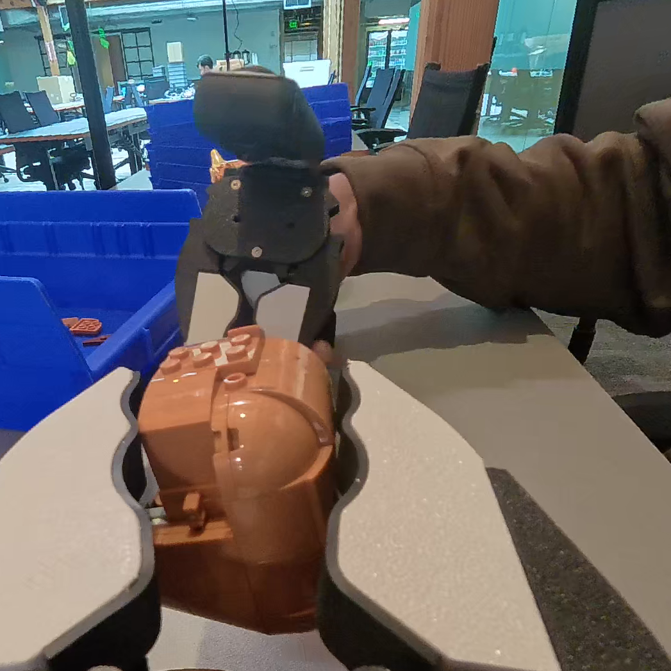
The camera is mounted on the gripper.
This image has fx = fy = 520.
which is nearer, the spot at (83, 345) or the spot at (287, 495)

The spot at (287, 495)

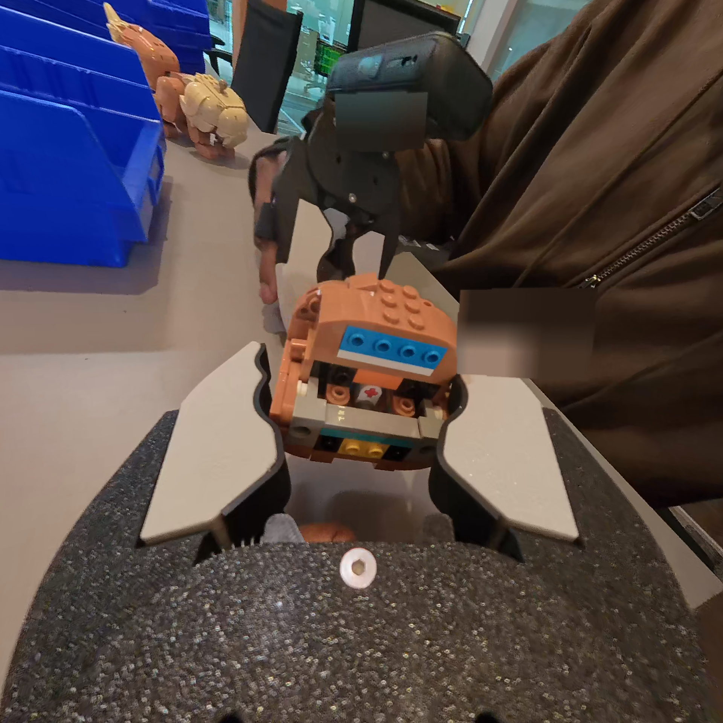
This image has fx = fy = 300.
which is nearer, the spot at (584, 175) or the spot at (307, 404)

The spot at (307, 404)

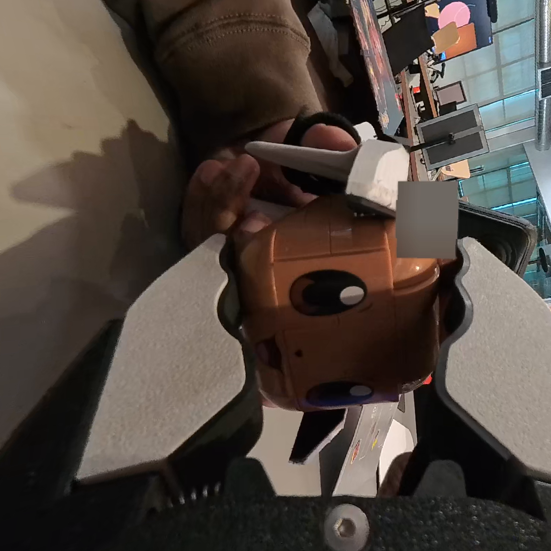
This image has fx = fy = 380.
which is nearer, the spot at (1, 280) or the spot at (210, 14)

The spot at (1, 280)

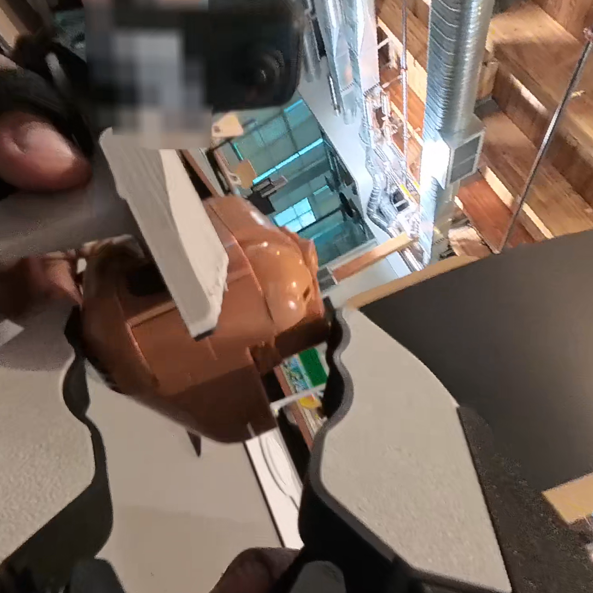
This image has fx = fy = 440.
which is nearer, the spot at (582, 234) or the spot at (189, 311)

The spot at (189, 311)

